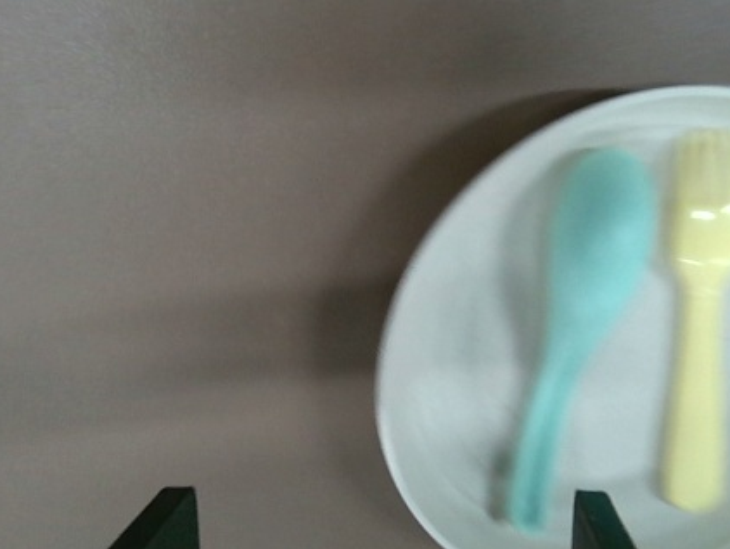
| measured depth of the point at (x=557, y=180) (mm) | 228 |
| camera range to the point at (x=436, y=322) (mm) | 236 |
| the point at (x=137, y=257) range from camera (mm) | 224 |
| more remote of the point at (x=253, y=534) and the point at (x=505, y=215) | point at (x=253, y=534) |
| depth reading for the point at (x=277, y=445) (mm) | 252 |
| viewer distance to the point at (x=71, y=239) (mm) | 220 |
